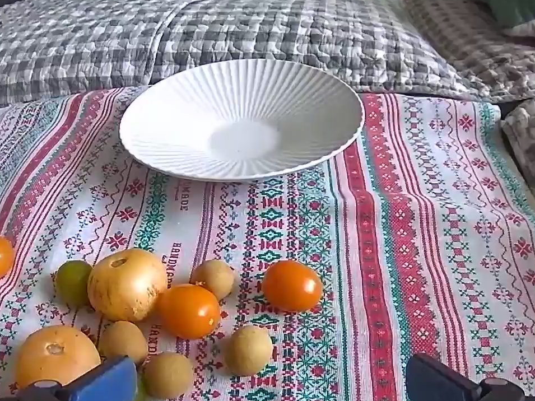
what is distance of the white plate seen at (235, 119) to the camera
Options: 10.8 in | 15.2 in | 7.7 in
15.2 in

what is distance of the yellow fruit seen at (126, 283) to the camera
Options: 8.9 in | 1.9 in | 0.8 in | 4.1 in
8.9 in

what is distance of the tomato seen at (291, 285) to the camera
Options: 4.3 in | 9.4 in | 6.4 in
9.4 in

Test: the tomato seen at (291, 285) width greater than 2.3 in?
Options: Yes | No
No

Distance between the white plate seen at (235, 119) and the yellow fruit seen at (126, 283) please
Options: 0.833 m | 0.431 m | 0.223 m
0.223 m

